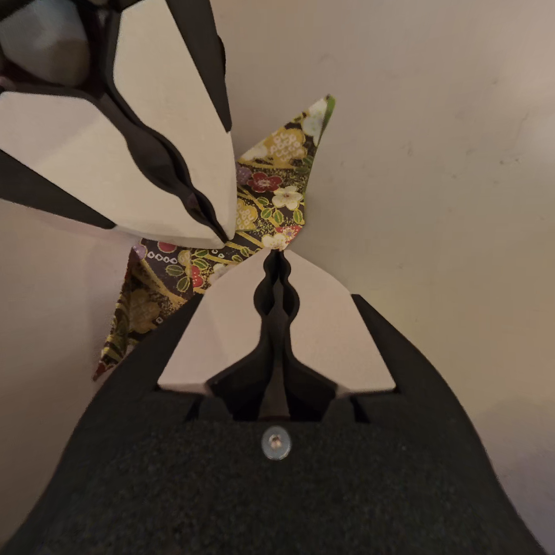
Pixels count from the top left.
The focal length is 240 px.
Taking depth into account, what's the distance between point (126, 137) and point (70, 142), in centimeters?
8.6 centimeters
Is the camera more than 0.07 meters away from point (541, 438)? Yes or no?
yes
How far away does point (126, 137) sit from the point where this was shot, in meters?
0.143 meters
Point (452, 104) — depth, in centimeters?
15.9 centimeters
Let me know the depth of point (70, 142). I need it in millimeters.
73 millimeters
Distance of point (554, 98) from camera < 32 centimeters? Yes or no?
yes
